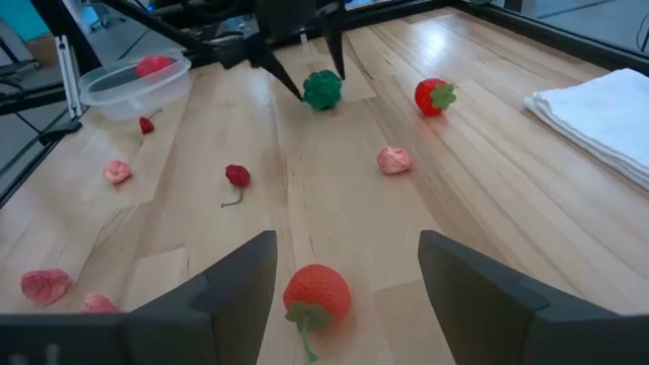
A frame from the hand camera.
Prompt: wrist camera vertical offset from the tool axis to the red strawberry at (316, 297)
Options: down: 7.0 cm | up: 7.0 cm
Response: down: 7.0 cm

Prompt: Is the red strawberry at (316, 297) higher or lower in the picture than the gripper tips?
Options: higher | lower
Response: lower

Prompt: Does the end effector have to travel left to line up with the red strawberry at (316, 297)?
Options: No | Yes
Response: Yes

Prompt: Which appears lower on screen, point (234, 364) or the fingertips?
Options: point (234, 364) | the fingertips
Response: point (234, 364)

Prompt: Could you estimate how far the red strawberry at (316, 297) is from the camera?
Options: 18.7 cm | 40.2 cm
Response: 18.7 cm

